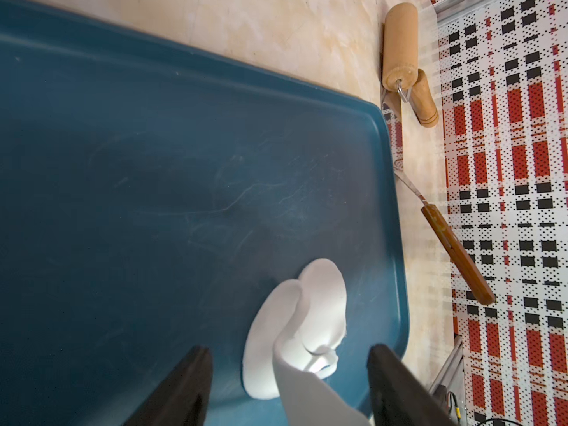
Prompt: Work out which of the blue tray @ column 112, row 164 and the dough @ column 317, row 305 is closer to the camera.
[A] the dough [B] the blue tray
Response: B

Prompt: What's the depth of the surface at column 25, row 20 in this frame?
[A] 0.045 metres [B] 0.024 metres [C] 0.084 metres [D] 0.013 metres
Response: C

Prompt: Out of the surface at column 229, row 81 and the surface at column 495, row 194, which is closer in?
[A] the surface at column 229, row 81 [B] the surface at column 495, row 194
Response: A

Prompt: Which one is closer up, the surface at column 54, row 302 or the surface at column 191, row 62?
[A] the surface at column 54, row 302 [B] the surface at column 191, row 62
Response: A

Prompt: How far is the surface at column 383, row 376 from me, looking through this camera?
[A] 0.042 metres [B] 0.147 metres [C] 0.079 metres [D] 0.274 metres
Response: C

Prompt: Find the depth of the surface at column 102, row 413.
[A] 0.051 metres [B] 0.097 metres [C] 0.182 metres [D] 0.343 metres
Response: B

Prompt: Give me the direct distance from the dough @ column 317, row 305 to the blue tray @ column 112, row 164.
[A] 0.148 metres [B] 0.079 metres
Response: A

